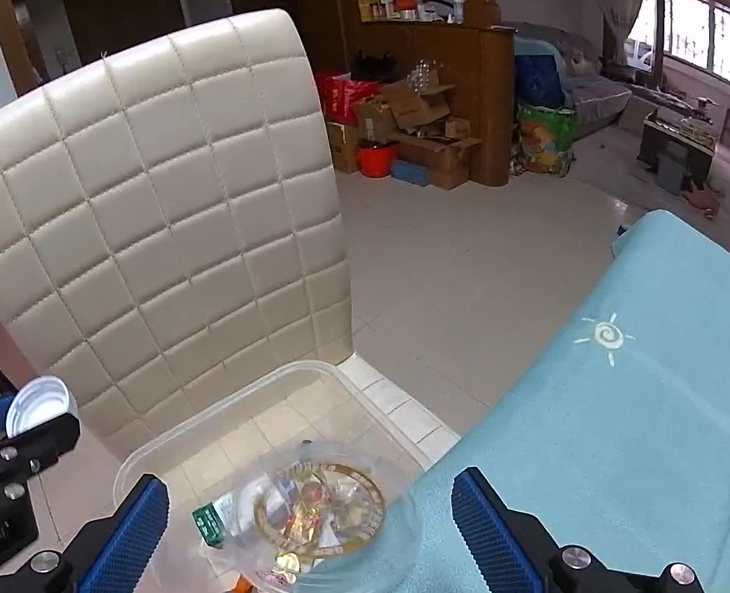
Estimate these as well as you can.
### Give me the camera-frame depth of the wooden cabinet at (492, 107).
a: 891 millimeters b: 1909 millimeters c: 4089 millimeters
b

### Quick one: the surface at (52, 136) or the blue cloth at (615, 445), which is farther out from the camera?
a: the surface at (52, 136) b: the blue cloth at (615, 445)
a

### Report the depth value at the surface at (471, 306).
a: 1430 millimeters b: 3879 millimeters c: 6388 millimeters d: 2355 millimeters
a

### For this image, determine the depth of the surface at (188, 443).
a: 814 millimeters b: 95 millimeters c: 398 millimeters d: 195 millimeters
c

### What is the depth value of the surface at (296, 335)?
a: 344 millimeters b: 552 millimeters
b

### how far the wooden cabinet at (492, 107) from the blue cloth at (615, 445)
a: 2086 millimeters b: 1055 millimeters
a

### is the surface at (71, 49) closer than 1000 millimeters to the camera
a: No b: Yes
a

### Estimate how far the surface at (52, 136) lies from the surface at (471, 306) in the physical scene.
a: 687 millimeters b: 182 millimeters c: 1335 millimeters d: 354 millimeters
c

